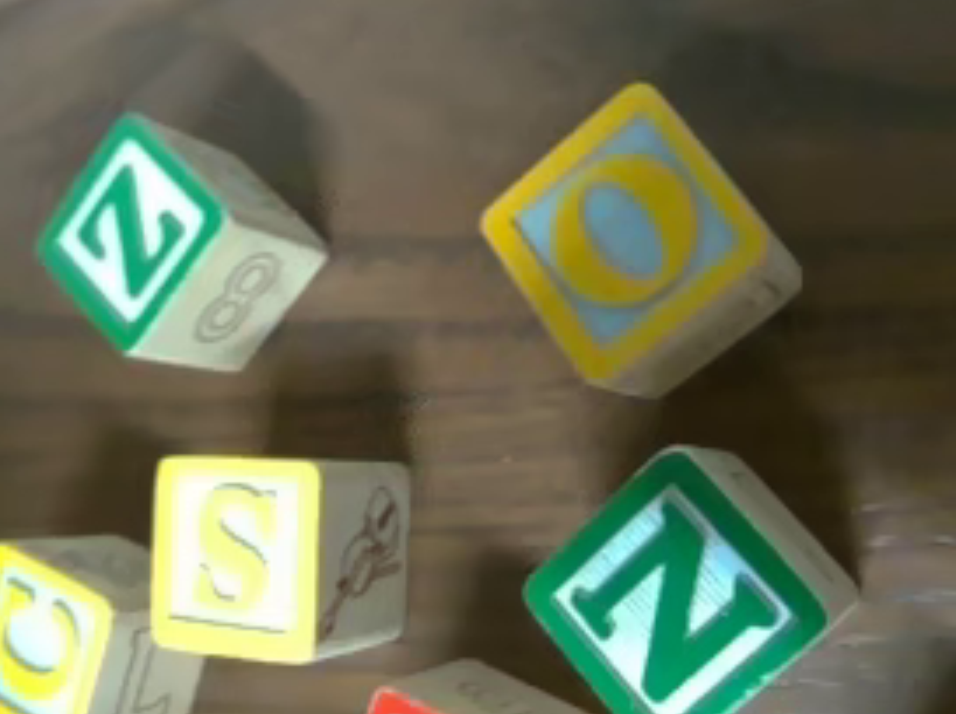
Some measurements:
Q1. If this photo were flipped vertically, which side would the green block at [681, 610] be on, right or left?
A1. right

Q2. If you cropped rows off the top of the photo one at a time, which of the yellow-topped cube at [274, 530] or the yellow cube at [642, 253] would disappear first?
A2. the yellow cube

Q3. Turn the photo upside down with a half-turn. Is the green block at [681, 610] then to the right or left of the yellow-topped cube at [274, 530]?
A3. left

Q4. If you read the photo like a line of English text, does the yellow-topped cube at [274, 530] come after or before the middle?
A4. before

